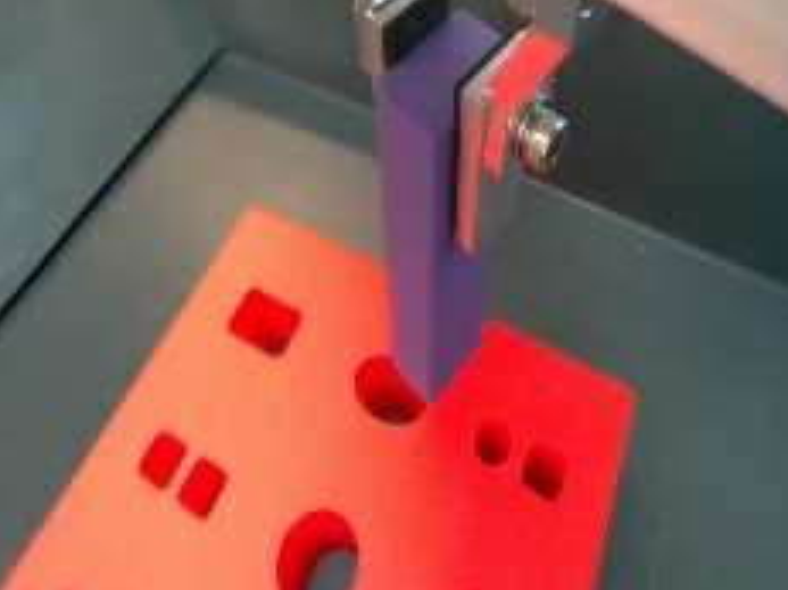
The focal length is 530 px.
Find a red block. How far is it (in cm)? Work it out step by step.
Position in the image: (274, 428)
Opposite edges: (85, 460), (596, 569)
Size in the image = sqrt((596 - 85)^2 + (569 - 460)^2) = 522 px
True size ≈ 23.8 cm
Depth = focal length * true size / size in the image = 530 * 23.8 / 522 = 24.2 cm
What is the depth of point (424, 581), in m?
0.22
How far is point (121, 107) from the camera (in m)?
0.41
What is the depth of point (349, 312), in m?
0.28
